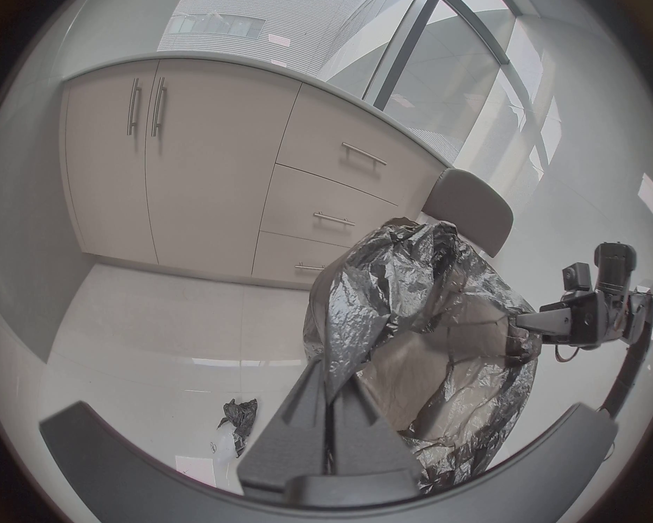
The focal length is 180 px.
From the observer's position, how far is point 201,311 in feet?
1.969

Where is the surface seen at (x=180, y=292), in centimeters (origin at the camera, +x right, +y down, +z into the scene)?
(-59.8, 12.7, 61.0)

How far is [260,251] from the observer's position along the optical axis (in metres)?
0.624

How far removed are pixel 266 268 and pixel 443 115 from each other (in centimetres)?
139.6

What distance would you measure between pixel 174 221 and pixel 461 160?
5.597 feet

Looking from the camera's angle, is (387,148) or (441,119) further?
(441,119)

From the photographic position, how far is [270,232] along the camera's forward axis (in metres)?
0.585

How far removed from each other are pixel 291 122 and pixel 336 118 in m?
0.118

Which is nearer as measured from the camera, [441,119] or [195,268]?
[195,268]

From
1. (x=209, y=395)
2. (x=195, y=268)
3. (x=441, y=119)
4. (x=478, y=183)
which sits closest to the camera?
(x=209, y=395)

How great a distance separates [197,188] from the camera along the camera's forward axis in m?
0.424

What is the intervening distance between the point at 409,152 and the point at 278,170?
1.352 feet

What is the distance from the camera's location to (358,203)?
0.587 m

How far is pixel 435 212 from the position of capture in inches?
20.67

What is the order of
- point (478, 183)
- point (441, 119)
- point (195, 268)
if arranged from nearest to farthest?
1. point (478, 183)
2. point (195, 268)
3. point (441, 119)

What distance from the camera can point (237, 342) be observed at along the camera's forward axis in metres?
0.576

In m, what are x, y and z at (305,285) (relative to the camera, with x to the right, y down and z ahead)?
(-0.104, 0.120, 0.881)

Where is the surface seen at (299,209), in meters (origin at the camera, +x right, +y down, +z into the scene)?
(-0.084, -0.164, 0.555)

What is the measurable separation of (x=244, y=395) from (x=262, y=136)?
0.744 meters

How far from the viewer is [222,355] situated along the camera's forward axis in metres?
0.520

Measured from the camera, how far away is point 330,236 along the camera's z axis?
65.4 cm

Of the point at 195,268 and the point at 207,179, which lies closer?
the point at 207,179

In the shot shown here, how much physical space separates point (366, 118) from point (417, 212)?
0.414 metres
